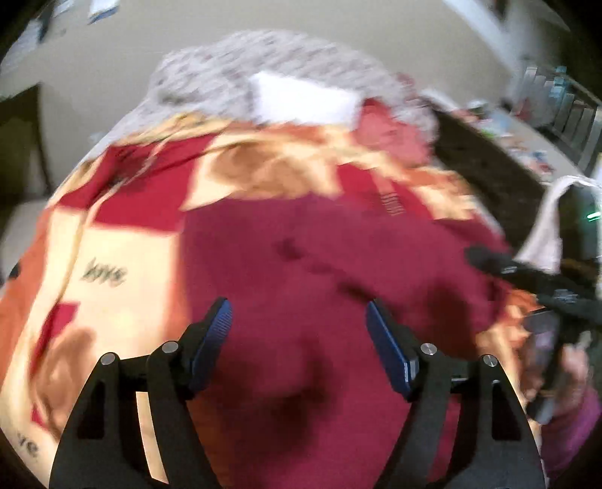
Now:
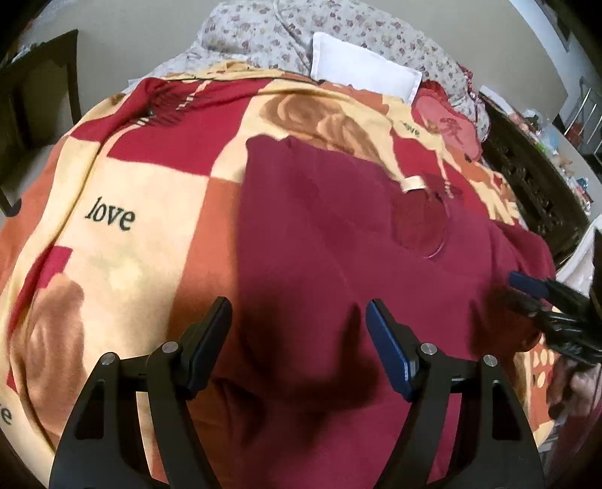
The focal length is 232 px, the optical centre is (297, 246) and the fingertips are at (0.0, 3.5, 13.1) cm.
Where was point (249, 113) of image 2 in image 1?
[200, 171]
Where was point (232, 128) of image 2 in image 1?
[189, 187]
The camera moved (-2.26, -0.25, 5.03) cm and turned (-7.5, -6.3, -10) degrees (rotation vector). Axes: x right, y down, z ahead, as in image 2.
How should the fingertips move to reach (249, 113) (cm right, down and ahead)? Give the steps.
In image 1: (200, 171)
Lens distortion: too large to triangulate
Depth: about 25.4 cm
Right of the camera: about -6.2 cm
Down from the camera: about -16.8 cm
Offset = (right, down, depth) - fingertips = (-6.2, -16.8, 25.4) - (0.0, 3.5, 13.1) = (-6.2, -20.3, 12.3) cm
Is that point where the fingertips would close? no
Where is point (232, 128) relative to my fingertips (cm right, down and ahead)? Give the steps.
In image 1: (189, 187)
Lens distortion: too large to triangulate
Depth: about 23.7 cm
Right of the camera: about -7.6 cm
Down from the camera: about -13.7 cm
Offset = (right, down, depth) - fingertips = (-7.6, -13.7, 23.7) - (0.0, 3.5, 13.1) = (-7.6, -17.2, 10.6) cm
Is that point where the fingertips would close? no
